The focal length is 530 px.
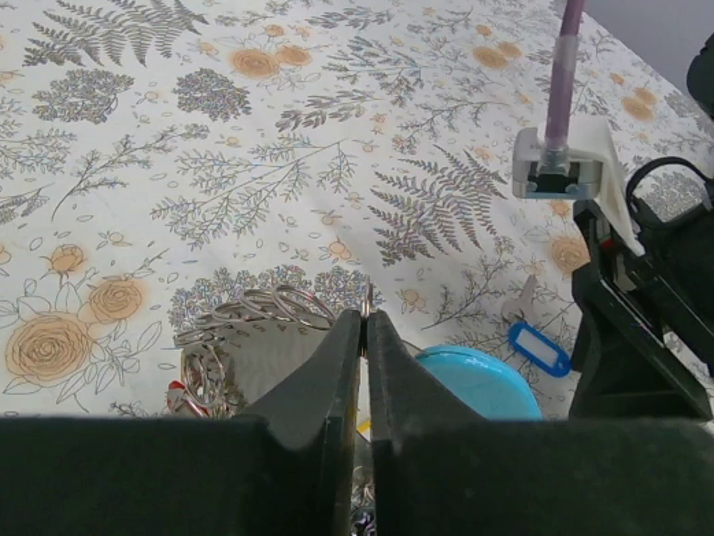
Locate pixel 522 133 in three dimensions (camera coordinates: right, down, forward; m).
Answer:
(0.081, -0.066, 0.256)

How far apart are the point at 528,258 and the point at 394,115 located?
0.559 ft

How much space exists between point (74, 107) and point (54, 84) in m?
0.028

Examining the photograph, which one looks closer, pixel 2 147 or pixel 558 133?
pixel 558 133

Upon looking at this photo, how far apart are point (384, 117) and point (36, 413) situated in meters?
0.335

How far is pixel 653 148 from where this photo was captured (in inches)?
21.51

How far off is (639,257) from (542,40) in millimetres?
472

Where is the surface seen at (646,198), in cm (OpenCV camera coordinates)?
(27.5, -6.6, 49.3)

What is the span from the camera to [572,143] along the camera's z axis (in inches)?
9.40

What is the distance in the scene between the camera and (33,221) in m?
0.318

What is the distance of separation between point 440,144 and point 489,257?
0.119 metres

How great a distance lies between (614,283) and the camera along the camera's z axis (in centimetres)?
24.4

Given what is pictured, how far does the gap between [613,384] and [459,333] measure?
100 millimetres

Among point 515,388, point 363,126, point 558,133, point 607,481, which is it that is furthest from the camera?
point 363,126

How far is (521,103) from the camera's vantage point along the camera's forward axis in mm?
529

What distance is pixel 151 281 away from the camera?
316mm

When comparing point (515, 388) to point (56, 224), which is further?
point (56, 224)

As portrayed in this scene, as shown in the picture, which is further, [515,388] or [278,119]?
[278,119]

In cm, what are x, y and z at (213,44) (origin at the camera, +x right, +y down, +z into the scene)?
(-12.4, -19.3, 45.6)

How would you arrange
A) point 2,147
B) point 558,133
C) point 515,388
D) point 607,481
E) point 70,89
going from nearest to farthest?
point 607,481
point 515,388
point 558,133
point 2,147
point 70,89

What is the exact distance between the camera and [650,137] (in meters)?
0.559

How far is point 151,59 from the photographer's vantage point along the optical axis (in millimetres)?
424

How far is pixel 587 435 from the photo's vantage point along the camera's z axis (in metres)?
0.034
